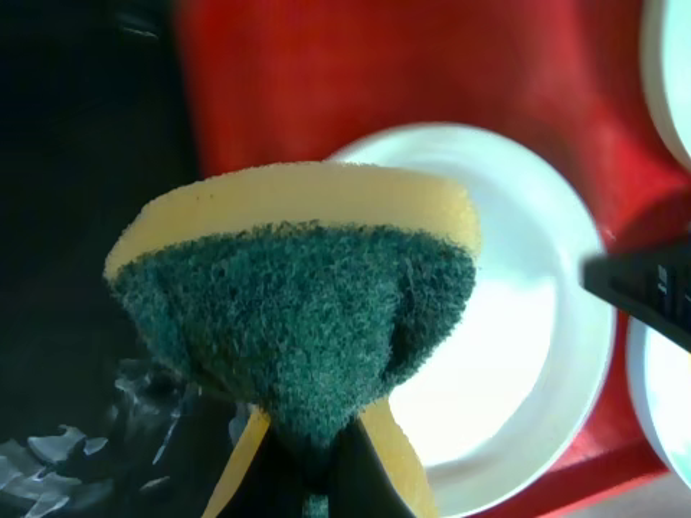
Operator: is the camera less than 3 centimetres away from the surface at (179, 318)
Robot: nope
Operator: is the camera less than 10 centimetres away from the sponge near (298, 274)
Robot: yep
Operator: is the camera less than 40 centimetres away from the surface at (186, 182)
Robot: yep
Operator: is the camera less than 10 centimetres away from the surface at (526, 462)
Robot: nope
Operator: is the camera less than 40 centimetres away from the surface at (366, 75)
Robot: yep
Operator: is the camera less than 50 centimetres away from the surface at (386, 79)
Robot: yep
